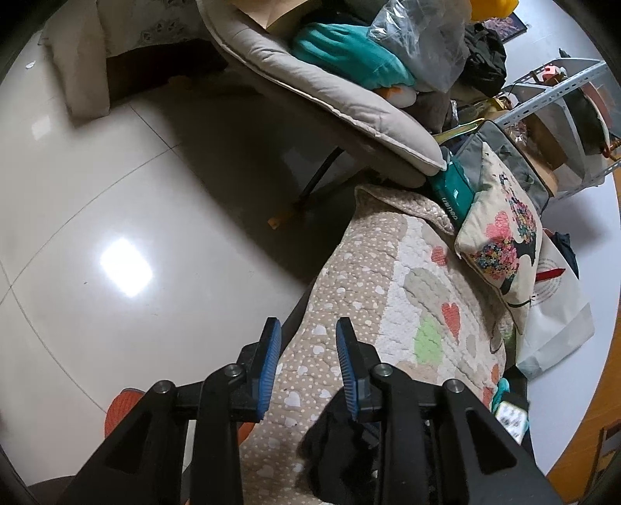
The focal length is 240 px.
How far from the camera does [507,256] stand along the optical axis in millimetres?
375

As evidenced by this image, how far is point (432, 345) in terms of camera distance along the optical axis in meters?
0.330

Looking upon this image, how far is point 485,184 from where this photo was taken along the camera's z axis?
426 mm

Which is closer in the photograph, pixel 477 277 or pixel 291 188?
pixel 477 277

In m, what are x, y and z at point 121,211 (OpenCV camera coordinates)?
(-0.450, -0.118, 0.432)

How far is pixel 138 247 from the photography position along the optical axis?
17.42 inches

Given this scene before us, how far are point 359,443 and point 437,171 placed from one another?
1.545 ft

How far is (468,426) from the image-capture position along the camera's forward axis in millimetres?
44

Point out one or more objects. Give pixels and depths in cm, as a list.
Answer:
- quilt [373,280]: 32.9 cm
- black pants [334,445]: 17.5 cm
- patterned cushion [500,241]: 37.0 cm
- teal box [450,195]: 42.9 cm
- padded lounge chair [342,103]: 31.6 cm

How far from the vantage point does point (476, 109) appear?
604 mm

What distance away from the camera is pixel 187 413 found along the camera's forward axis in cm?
6.7

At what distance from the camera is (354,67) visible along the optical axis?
301 millimetres

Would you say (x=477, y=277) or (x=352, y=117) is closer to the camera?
(x=352, y=117)

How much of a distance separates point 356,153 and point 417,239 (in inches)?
7.39

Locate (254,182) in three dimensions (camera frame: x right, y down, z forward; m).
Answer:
(-0.168, -0.239, 0.687)

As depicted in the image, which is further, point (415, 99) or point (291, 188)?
point (291, 188)

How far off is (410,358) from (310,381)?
0.481ft

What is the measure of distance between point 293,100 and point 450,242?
1.399 feet
